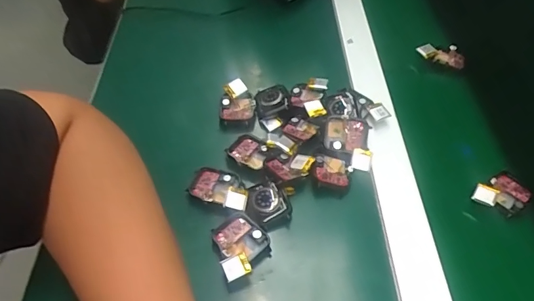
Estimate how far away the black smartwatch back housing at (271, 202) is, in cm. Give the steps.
Edges: (268, 180), (268, 231)
True size ≈ 4.5 cm
Size in pixels = 231 − 180 = 51 px
Focal length ≈ 410 px
Depth = focal length × true size ÷ size in pixels = 410 × 4.5 ÷ 51 = 36.2 cm
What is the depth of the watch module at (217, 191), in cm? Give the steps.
Edges: (188, 187), (247, 201)
True size ≈ 5.5 cm
Size in pixels = √((247 − 188)² + (201 − 187)²) = 61 px
Depth = focal length × true size ÷ size in pixels = 410 × 5.5 ÷ 61 = 37.0 cm
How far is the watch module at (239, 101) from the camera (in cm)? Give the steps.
Edges: (236, 78), (236, 123)
True size ≈ 4.8 cm
Size in pixels = 123 − 78 = 45 px
Depth = focal length × true size ÷ size in pixels = 410 × 4.8 ÷ 45 = 43.7 cm
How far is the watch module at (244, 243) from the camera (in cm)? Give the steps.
Edges: (227, 219), (251, 271)
True size ≈ 4.8 cm
Size in pixels = √((251 − 227)² + (271 − 219)²) = 57 px
Depth = focal length × true size ÷ size in pixels = 410 × 4.8 ÷ 57 = 34.5 cm
